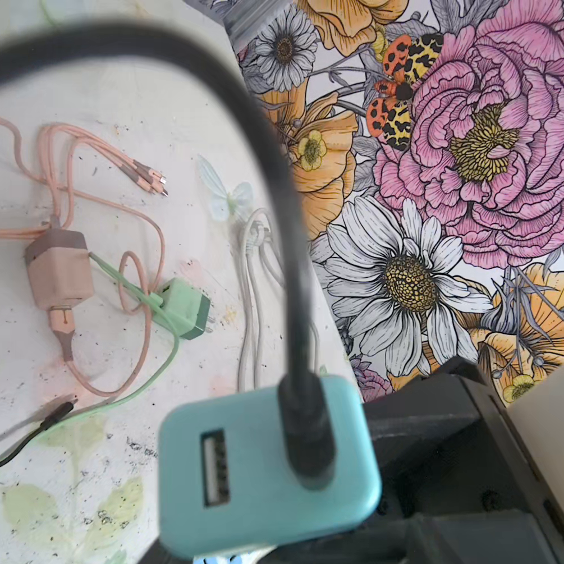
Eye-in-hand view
Which direction, left or right from the camera's perspective, does the pink adapter at column 59, row 268 travel if someone pushes it directly toward the green charger at column 185, row 309? Format: JSON
=> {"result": "right"}
Would swinging the camera left bring the green charger at column 185, row 309 closer to the middle of the image? Format: JSON
=> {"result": "yes"}
Which side of the frame should the arm head for if it wants to touch the pink adapter at column 59, row 268: right or left? Format: JSON
=> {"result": "left"}
